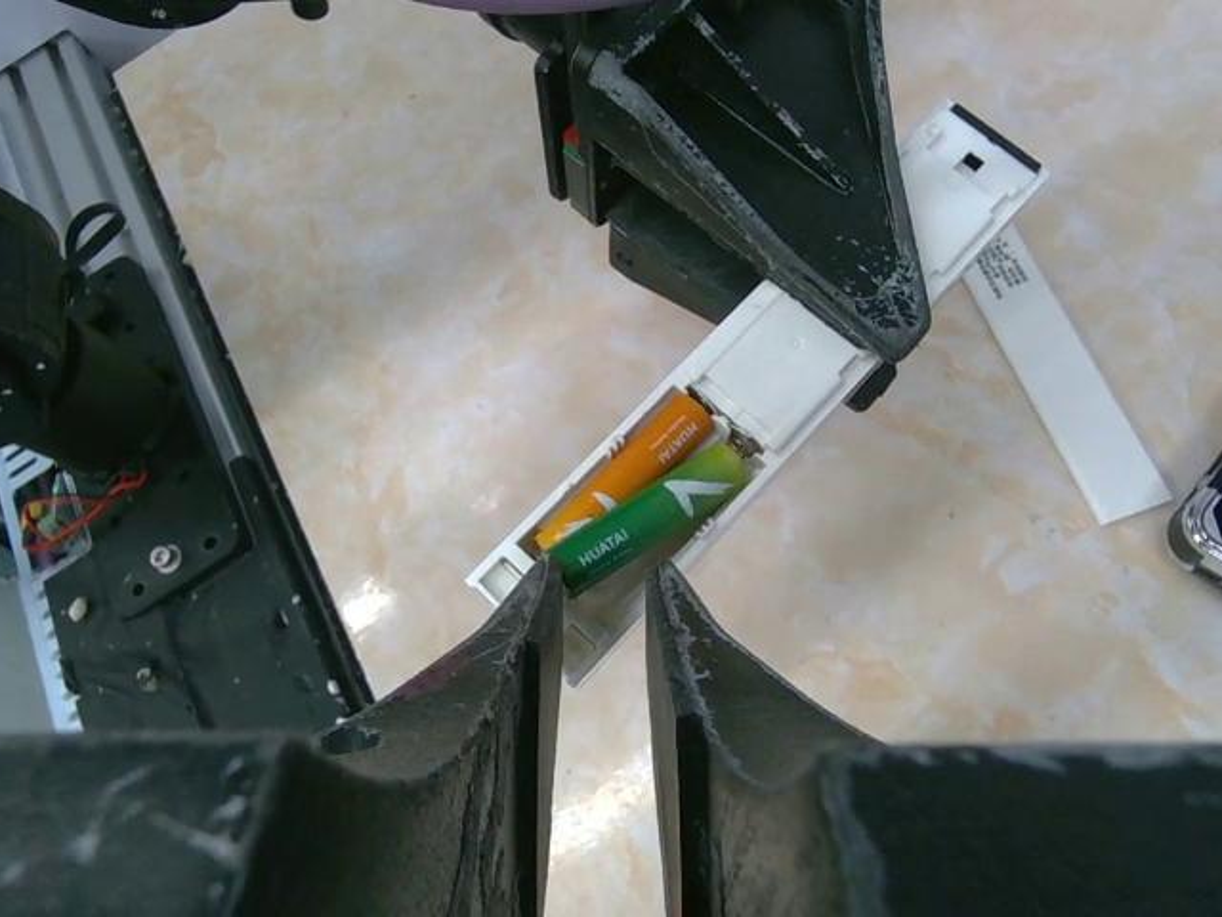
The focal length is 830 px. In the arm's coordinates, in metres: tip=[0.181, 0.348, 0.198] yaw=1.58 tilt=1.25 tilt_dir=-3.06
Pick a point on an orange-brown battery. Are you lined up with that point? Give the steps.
Orange-brown battery: pixel (663, 444)
Spot straight below the gripper: (612, 585)
Error right in the picture ≈ 0.010 m
Error up in the picture ≈ 0.028 m
Picture right, in the arm's axes = (cos(yaw), sin(yaw)) = (cos(1.58), sin(1.58)) = (-0.009, 1.000)
Picture up, in the arm's axes = (-sin(yaw), cos(yaw)) = (-1.000, -0.009)
Move = error right × picture right + error up × picture up = 0.010 × (-0.009, 1.000) + 0.028 × (-1.000, -0.009) = (-0.028, 0.010) m
Goal = tip + move = (0.181, 0.348) + (-0.028, 0.010) = (0.153, 0.358) m
Distance to move = √((-0.028)² + 0.010²) = 0.030 m
Lined up (within 0.02 m)? 0.030 ≥ 0.02, so no
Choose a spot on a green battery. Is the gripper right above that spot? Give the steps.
Green battery: pixel (678, 501)
Spot straight below the gripper: (612, 585)
Error right in the picture ≈ 0.012 m
Error up in the picture ≈ 0.016 m
Picture right, in the arm's axes = (cos(yaw), sin(yaw)) = (cos(1.58), sin(1.58)) = (-0.009, 1.000)
Picture up, in the arm's axes = (-sin(yaw), cos(yaw)) = (-1.000, -0.009)
Move = error right × picture right + error up × picture up = 0.012 × (-0.009, 1.000) + 0.016 × (-1.000, -0.009) = (-0.016, 0.012) m
Goal = tip + move = (0.181, 0.348) + (-0.016, 0.012) = (0.165, 0.360) m
Distance to move = √((-0.016)² + 0.012²) = 0.02000 m
Lined up (within 0.02 m)? 0.02000 ≥ 0.02, so no
